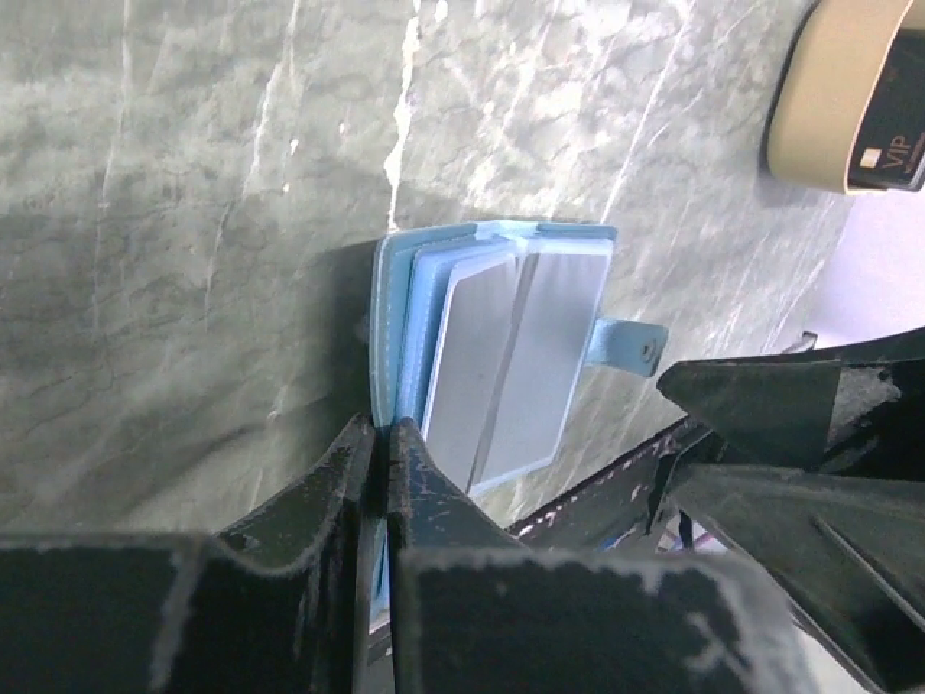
Question: Along the approach direction, how far is the tan tray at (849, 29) past the fingertips in centimeters? Reply in plain English.
Answer: The tan tray: 23 cm.

Question: hmm, the tan tray... left of my hand or right? Reply in plain English.
Answer: Right, that's it.

